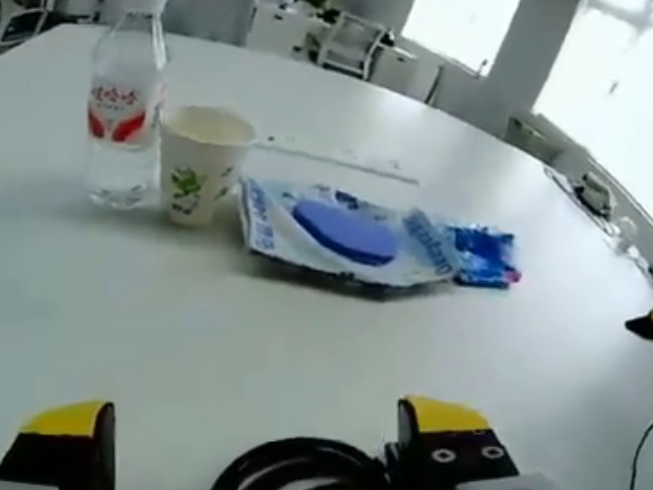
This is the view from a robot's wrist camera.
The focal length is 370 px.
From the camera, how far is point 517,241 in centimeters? ~53.8cm
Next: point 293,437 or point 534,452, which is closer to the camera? point 293,437
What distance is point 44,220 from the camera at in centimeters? ~21.6cm
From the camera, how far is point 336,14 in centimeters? ~289.7cm
